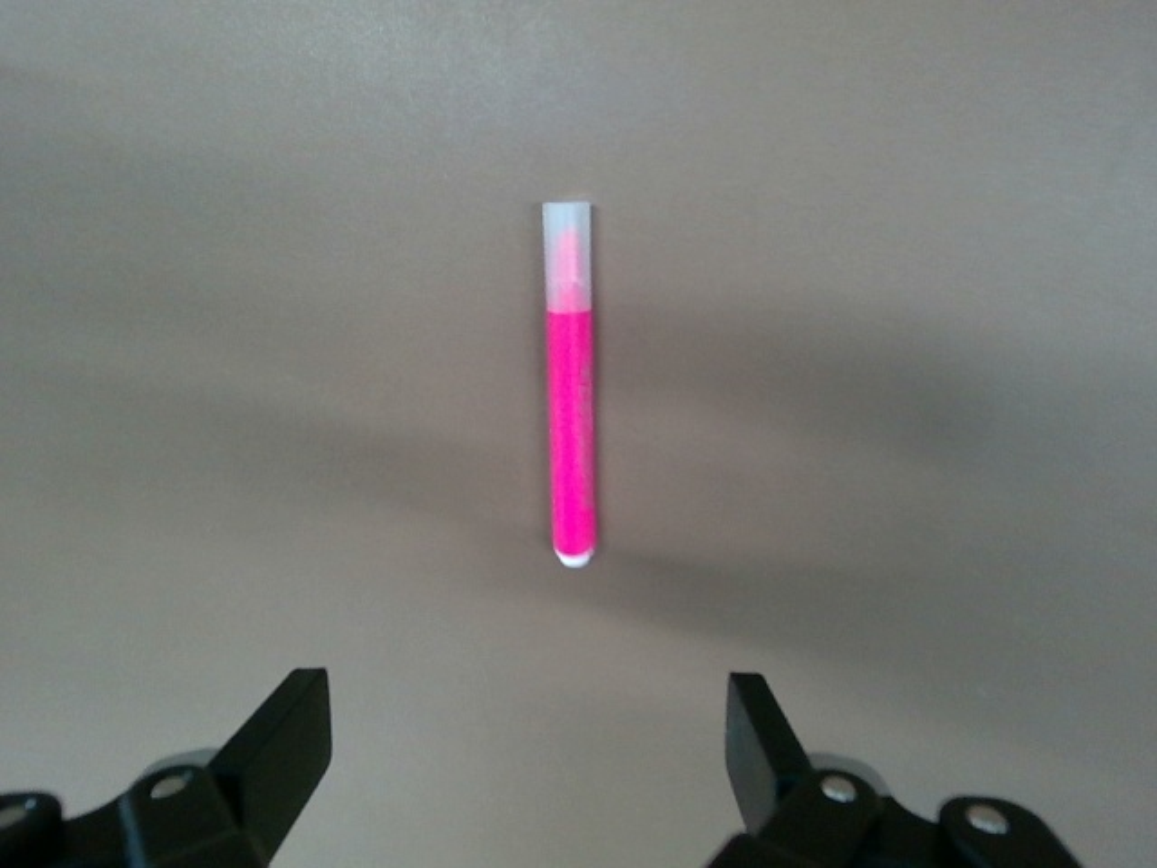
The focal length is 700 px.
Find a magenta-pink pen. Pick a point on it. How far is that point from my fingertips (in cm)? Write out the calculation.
Where the fingertips would meet: at (537, 691), depth ≈ 16.4 cm
Magenta-pink pen: at (564, 217), depth ≈ 22.5 cm
Forward = object depth - fingertip depth = 22.5 - 16.4 = 6.1 cm
Right of the fingertips ≈ 0.5 cm
Down from the fingertips ≈ -13.0 cm
Distance = sqrt(forward^2 + right^2 + down^2) = sqrt(6.1^2 + 0.5^2 + (-13.0)^2) = 14.4 cm
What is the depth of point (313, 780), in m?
0.141
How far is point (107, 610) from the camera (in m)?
0.309
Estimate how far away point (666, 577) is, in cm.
27.5
